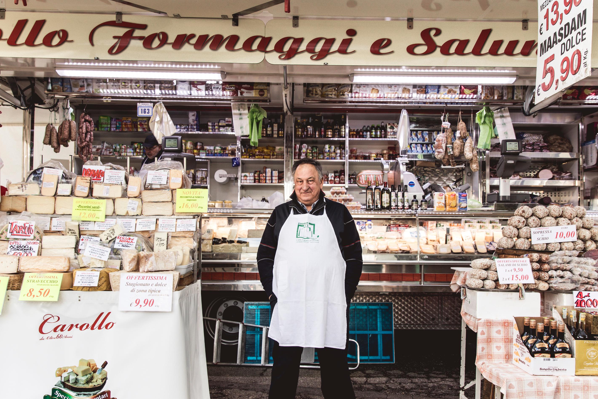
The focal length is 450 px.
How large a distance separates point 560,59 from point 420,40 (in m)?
1.21

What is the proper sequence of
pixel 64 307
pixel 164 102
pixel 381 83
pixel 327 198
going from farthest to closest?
1. pixel 164 102
2. pixel 381 83
3. pixel 327 198
4. pixel 64 307

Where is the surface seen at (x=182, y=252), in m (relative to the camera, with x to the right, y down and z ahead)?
(-0.76, 0.34, 2.94)

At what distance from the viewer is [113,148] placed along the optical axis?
7902mm

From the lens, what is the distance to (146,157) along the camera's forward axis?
269 inches

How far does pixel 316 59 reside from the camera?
3663mm

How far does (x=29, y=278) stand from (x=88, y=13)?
2.22m

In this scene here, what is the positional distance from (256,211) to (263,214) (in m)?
0.09

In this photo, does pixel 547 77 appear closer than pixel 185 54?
Yes

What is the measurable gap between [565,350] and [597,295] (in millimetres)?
490

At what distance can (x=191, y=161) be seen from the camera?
759 cm

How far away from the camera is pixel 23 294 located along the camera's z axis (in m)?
2.58

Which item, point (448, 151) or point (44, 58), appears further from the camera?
point (448, 151)

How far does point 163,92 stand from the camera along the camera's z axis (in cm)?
612

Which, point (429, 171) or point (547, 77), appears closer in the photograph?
point (547, 77)

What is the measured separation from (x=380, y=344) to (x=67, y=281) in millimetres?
2902

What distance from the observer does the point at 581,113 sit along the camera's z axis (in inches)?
302

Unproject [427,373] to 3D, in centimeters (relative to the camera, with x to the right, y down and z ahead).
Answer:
(118, 160, 409)

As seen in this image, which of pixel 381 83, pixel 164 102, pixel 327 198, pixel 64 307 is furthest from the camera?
pixel 164 102

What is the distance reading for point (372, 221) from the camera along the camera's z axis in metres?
4.87

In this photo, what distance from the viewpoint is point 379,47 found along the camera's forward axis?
12.0 ft

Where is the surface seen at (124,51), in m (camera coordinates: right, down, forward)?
(-1.38, -1.17, 3.67)

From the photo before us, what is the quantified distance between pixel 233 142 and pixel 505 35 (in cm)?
537
